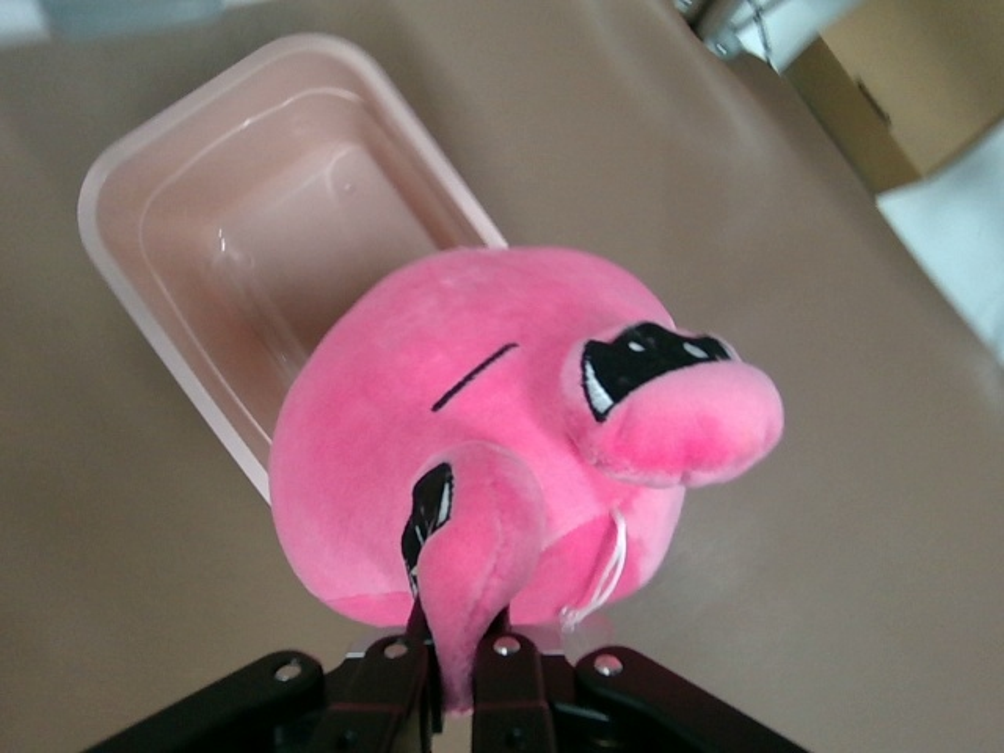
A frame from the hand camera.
Operator: What's the depth of the toy at (496,432) in this frame?
Robot: about 17.9 centimeters
Operator: Planning a pinch grasp: is the toy at (496,432) narrower than the 20 centimeters finger gap? Return a boolean.
Robot: true
